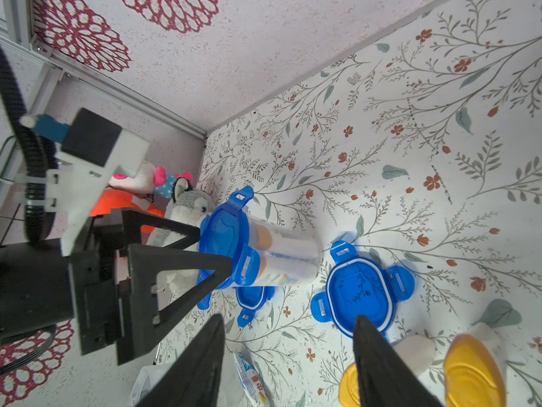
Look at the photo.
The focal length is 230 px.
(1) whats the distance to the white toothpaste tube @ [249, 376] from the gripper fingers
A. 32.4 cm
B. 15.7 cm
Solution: A
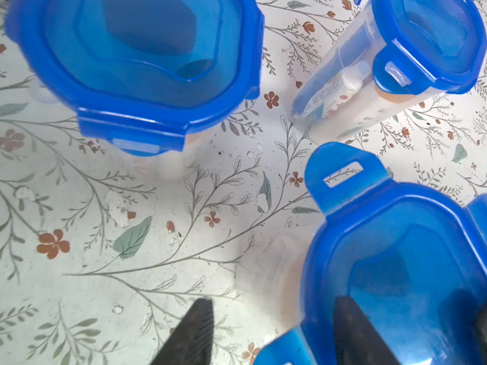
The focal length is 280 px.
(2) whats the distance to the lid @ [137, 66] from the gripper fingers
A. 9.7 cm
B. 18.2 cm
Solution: A
